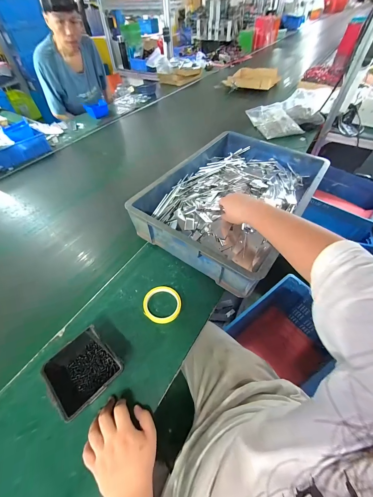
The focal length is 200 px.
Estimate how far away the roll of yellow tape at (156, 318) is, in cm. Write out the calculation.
Edges: (142, 305), (181, 305)
Actual span ≈ 10.1 cm
Apparent span = 181 - 142 = 39 px
Depth = focal length · actual span / apparent span = 200 · 10.1 / 39 = 51.8 cm
